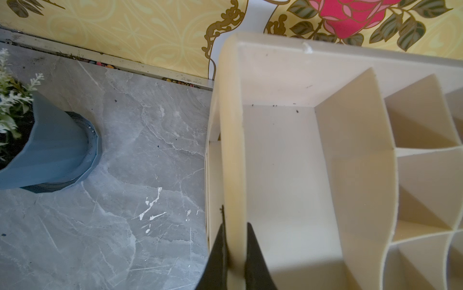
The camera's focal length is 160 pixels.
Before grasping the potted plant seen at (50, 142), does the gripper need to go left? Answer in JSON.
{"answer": true}
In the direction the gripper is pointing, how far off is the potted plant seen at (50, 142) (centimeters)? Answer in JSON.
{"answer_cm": 12.2}
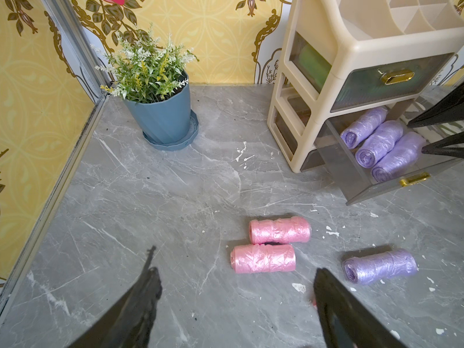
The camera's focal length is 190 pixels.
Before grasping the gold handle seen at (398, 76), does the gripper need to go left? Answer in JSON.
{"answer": false}
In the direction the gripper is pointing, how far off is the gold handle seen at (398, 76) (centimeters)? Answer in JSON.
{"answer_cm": 23.7}
